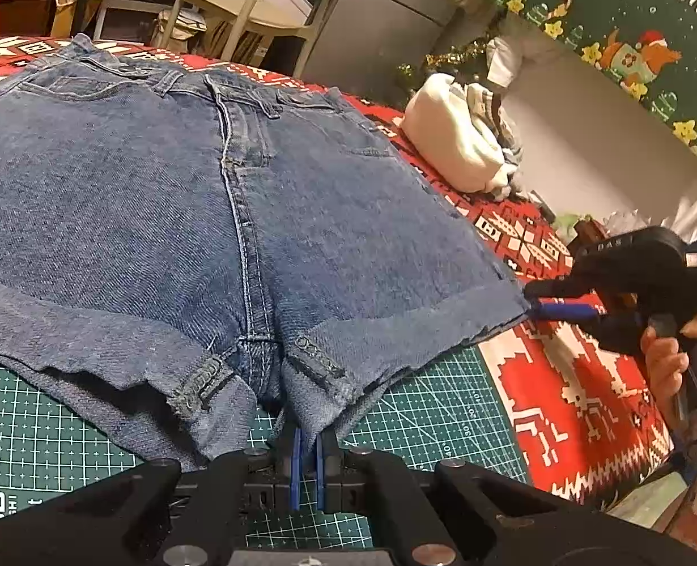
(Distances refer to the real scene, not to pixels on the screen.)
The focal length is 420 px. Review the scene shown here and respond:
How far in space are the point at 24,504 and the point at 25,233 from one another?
0.13 m

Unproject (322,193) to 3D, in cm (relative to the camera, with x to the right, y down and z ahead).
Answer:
(-1.8, -6.4, 29.7)

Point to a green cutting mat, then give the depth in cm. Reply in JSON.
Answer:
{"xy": [29, 450], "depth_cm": 11.4}

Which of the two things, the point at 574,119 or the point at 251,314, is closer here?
the point at 251,314

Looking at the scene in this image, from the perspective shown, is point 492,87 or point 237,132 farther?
point 492,87

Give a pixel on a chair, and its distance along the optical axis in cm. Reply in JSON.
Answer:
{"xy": [267, 2], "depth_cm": 123.5}

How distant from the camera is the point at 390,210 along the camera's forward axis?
329 mm

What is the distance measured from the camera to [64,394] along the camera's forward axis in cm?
13.3

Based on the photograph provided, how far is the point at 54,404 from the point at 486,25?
1.82m

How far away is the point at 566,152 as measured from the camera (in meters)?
1.23

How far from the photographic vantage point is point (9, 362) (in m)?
0.13

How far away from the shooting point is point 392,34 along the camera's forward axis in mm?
1605

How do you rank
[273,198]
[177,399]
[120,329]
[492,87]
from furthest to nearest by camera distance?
[492,87] > [273,198] > [120,329] > [177,399]

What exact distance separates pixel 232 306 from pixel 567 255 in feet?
1.64

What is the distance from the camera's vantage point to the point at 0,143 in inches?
7.48

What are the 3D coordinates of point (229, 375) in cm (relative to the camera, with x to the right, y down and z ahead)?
(-4.6, 3.5, 15.5)

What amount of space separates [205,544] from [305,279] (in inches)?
7.06

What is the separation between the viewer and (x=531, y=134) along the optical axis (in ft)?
4.47

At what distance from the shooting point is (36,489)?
0.11 meters
